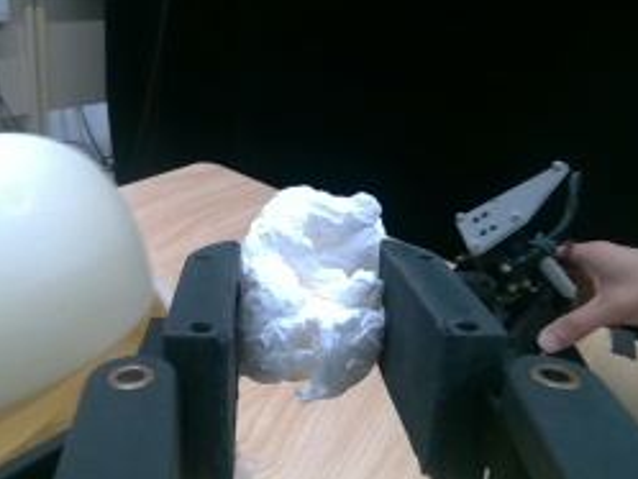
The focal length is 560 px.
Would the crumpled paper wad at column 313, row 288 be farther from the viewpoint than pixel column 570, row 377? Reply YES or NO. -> YES
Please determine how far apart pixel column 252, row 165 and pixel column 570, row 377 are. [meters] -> 1.385 meters
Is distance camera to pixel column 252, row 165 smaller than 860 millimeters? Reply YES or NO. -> NO
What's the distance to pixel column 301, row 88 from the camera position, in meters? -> 1.262 meters
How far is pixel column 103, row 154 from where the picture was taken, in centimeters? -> 186.6 centimeters
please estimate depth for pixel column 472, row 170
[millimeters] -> 1051 millimeters
